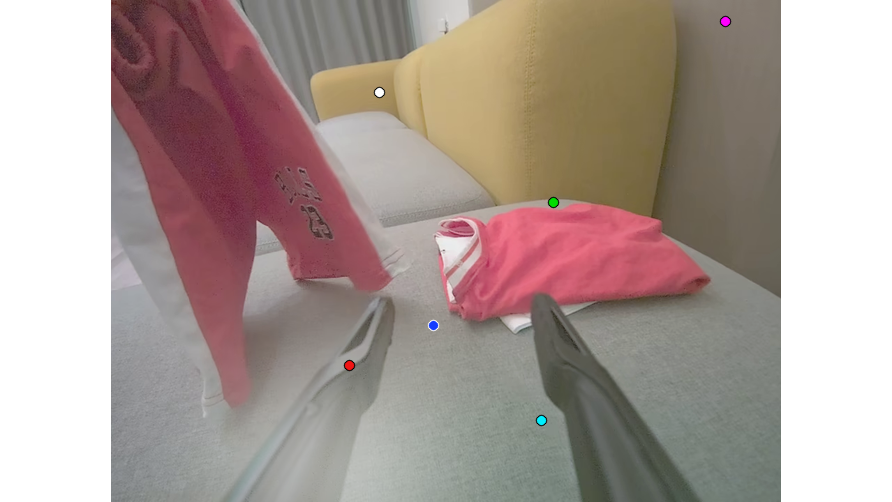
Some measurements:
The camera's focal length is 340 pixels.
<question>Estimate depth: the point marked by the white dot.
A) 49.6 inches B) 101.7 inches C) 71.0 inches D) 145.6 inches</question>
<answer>B) 101.7 inches</answer>
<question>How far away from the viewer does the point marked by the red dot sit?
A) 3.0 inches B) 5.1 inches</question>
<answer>A) 3.0 inches</answer>
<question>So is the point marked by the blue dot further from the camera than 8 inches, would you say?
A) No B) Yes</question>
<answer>B) Yes</answer>
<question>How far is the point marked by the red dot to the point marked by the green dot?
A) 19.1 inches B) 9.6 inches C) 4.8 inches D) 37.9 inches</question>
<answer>A) 19.1 inches</answer>
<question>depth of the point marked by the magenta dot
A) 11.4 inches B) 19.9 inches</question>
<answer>B) 19.9 inches</answer>
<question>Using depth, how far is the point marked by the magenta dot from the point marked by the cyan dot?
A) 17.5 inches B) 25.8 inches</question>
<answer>B) 25.8 inches</answer>
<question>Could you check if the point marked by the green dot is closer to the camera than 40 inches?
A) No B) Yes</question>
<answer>B) Yes</answer>
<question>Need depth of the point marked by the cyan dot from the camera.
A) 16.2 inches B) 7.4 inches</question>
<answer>B) 7.4 inches</answer>
